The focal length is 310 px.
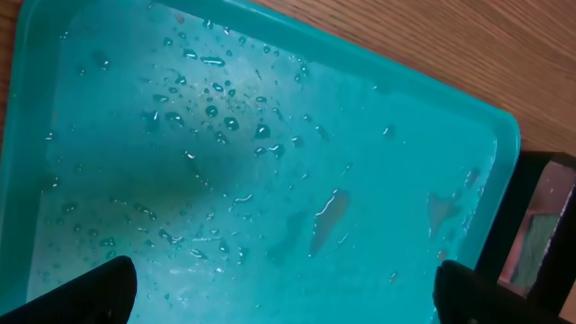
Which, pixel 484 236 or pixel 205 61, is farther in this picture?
pixel 484 236

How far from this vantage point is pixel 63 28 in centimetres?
15.0

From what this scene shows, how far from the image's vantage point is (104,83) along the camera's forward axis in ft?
0.537

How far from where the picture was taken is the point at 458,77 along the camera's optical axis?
0.278 metres

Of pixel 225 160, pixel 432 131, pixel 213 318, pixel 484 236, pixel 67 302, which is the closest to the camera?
pixel 67 302

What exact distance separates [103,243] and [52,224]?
0.093 feet

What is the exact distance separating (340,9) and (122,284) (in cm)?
20.6

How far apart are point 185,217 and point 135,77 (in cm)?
9.1

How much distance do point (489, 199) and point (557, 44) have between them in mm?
179

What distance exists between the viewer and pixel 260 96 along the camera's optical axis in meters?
0.202

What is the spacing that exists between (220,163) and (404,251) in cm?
20.7

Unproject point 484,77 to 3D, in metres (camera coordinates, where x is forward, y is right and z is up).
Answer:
(0.292, 0.186, 0.080)

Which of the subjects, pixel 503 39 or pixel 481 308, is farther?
pixel 503 39

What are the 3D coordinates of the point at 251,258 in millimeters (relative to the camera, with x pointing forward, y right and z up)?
(230, -27, -73)

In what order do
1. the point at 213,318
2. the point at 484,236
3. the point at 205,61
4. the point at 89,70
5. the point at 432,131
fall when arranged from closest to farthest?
1. the point at 89,70
2. the point at 205,61
3. the point at 213,318
4. the point at 432,131
5. the point at 484,236

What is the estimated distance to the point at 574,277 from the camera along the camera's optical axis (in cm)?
40.1

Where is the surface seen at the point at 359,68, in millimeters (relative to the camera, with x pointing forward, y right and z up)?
(225, 52, 68)

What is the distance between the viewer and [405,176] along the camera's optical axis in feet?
0.910

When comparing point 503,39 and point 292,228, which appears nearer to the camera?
point 292,228

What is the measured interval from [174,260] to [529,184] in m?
0.335

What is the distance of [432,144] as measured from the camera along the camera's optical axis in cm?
28.2

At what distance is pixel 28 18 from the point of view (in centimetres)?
13.5

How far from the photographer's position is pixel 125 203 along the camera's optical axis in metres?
0.184
